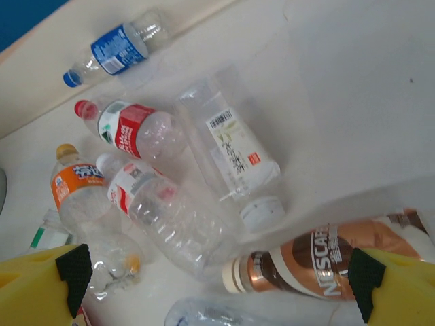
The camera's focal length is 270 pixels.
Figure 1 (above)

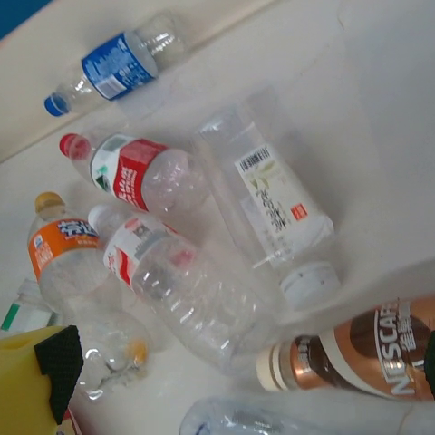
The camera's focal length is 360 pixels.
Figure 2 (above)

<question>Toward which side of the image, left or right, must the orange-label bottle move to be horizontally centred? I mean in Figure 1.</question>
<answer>right</answer>
